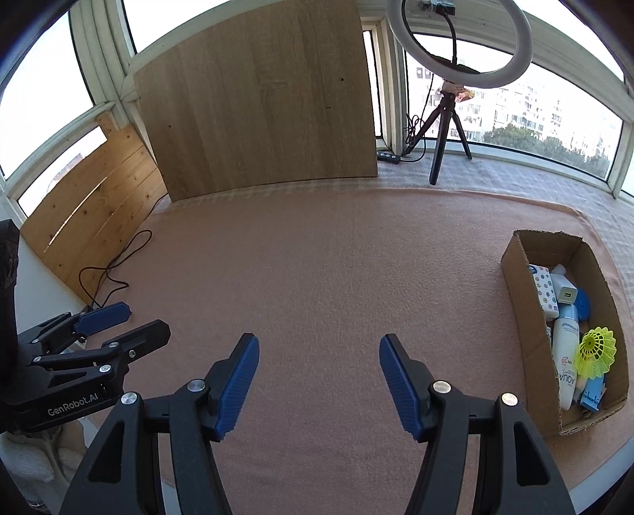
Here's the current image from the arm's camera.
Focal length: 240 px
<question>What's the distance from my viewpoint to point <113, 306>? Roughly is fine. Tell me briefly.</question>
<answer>The camera is 6 inches from point <113, 306>.</answer>
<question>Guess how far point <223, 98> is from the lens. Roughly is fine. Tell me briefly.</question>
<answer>15 inches from the camera.</answer>
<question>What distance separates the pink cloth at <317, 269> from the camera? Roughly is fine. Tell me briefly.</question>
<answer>13 inches.</answer>
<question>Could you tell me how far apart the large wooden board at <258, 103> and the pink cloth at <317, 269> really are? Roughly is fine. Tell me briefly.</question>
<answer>Estimated: 14 inches.</answer>
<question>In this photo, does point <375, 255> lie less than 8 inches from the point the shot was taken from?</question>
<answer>nope</answer>
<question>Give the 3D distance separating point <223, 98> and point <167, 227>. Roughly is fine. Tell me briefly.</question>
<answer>Just about 13 inches.</answer>
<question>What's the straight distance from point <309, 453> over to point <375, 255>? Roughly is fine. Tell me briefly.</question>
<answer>roughly 10 inches</answer>
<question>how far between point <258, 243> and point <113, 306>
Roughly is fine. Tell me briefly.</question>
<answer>Somewhere around 10 inches.</answer>
